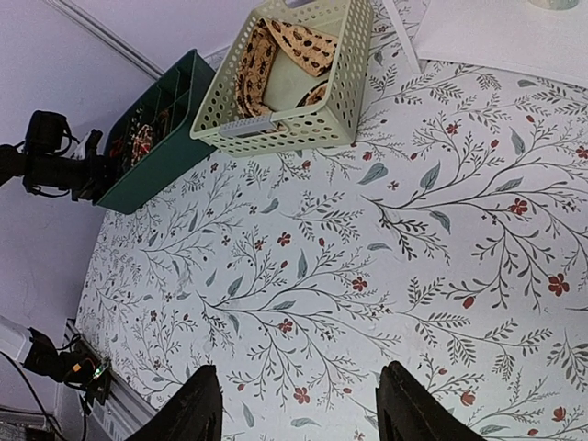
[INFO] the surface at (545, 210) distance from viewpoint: 0.209 meters
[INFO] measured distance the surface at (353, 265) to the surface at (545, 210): 0.187 meters
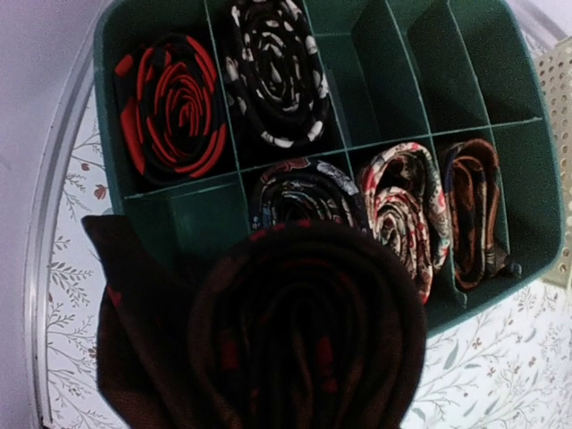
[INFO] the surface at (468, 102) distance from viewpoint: 0.191 meters
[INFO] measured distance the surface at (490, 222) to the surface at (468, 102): 0.091 meters
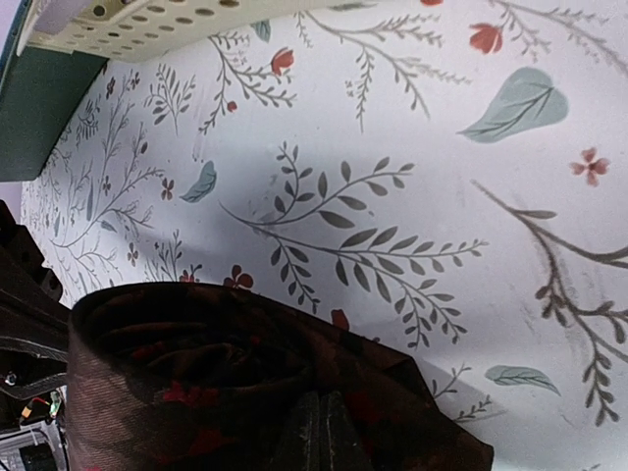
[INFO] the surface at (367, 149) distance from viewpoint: 0.105 meters
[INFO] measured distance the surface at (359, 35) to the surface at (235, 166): 0.071 meters
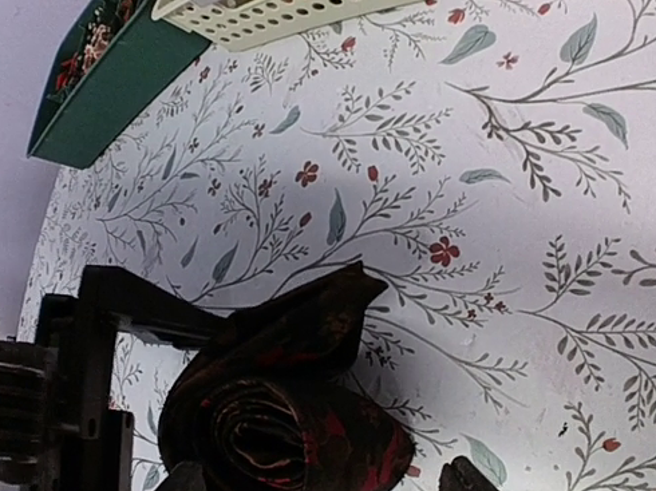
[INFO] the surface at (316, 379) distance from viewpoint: 0.194 meters
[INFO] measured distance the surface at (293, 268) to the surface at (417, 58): 0.139 meters
